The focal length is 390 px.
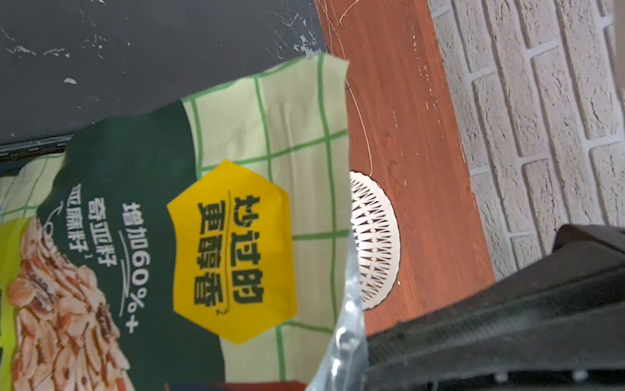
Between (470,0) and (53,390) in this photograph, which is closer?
(53,390)

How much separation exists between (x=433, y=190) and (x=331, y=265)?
0.476 m

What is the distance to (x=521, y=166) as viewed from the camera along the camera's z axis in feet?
2.069

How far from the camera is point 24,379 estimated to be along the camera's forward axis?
0.150 m

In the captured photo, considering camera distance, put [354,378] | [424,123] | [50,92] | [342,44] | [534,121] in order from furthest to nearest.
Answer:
[534,121]
[424,123]
[342,44]
[50,92]
[354,378]

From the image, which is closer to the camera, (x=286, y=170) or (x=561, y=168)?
(x=286, y=170)

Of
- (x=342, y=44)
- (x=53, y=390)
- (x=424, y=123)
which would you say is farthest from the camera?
(x=424, y=123)

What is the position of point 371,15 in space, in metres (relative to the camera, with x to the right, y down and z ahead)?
(0.077, -0.218, 0.512)

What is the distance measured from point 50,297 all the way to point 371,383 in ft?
0.424

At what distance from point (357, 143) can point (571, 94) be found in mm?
350

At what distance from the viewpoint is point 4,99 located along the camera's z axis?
0.197m

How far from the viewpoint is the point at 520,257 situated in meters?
0.657

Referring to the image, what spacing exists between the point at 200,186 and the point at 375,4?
1.575 feet

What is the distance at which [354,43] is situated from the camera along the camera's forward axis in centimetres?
47.6

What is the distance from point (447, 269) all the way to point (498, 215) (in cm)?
19.6

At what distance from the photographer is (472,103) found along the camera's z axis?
0.664m

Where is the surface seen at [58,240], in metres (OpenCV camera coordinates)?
(-0.100, 0.017, 0.153)

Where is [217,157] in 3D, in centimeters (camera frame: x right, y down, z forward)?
(-2.9, -1.1, 12.0)

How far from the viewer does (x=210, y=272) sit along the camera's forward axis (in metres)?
0.116

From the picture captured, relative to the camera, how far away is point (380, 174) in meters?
0.470

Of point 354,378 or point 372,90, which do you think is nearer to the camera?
point 354,378

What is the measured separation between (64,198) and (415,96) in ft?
1.597

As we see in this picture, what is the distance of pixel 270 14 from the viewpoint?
13.00 inches
